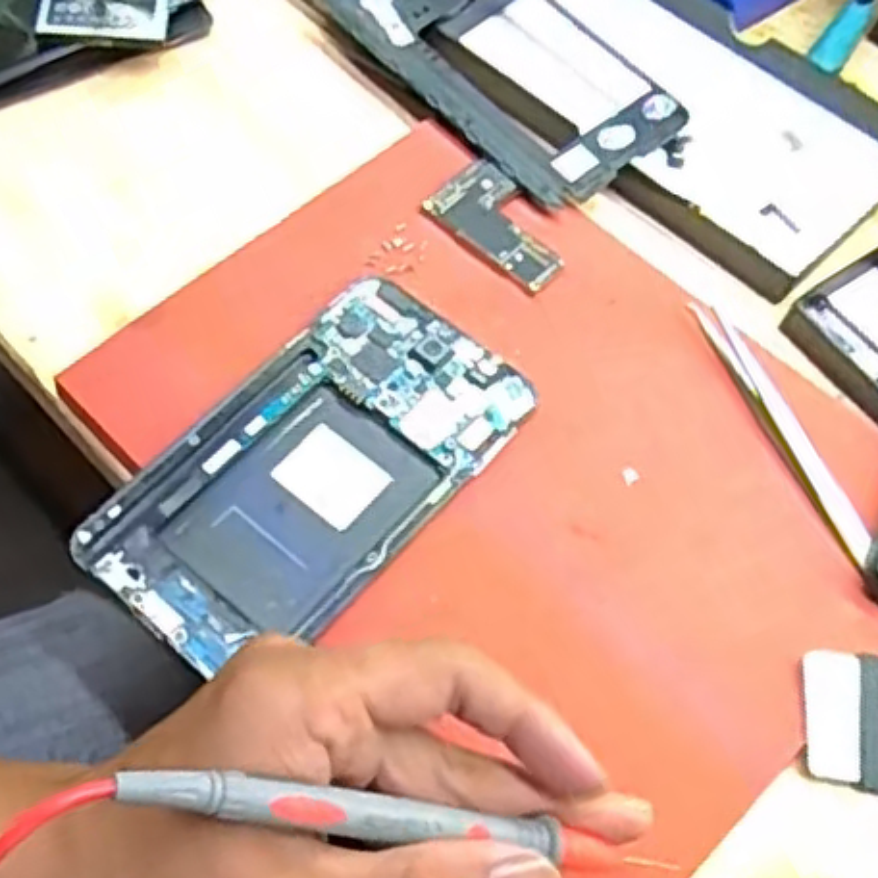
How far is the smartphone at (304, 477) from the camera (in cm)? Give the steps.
Edge pixels: (150, 631), (454, 327)
Actual span across the view ≈ 14.0 cm
Apparent span = sqrt((454 - 150)^2 + (631 - 327)^2) = 430 px
Focal length ≈ 1090 px
Depth = focal length * actual span / apparent span = 1090 * 14.0 / 430 = 35.5 cm
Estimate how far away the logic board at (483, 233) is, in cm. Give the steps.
Edge pixels: (447, 181), (556, 273)
Actual span across the view ≈ 5.3 cm
Apparent span = sqrt((556 - 447)^2 + (273 - 181)^2) = 143 px
Depth = focal length * actual span / apparent span = 1090 * 5.3 / 143 = 40.4 cm
